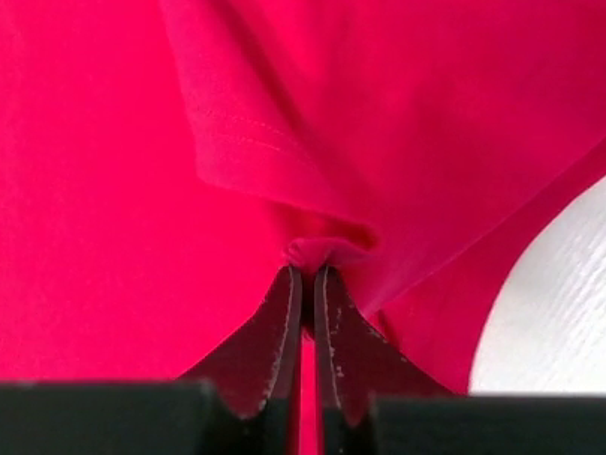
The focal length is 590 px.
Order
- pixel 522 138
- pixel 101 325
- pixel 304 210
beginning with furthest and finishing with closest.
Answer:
pixel 101 325
pixel 304 210
pixel 522 138

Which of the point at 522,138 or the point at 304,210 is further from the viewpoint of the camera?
the point at 304,210

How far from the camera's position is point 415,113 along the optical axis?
0.220 m

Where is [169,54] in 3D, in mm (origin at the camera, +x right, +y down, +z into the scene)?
(-59, -77, 257)

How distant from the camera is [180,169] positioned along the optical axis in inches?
10.28

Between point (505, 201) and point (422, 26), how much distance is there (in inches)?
2.86

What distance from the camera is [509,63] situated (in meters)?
0.207

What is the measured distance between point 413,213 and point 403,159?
2.1 centimetres

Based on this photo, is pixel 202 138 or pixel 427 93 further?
pixel 202 138

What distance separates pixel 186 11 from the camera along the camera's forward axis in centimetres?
24.5

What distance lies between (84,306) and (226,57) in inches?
5.56

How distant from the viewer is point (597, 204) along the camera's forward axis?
206mm

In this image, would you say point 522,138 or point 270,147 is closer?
point 522,138

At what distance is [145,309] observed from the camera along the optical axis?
0.275 metres

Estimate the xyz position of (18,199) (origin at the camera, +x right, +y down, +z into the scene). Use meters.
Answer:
(-0.145, -0.014, 0.298)

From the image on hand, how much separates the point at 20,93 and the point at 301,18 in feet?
0.503

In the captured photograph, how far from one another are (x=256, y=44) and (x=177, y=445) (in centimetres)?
22.5

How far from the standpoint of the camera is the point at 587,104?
19.8 cm

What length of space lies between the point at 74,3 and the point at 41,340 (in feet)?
0.549

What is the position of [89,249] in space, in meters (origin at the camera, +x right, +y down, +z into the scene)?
(-0.104, 0.010, 0.285)

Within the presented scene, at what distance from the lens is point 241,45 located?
0.787ft

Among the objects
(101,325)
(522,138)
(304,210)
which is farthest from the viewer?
(101,325)

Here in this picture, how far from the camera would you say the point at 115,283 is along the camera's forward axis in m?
0.280
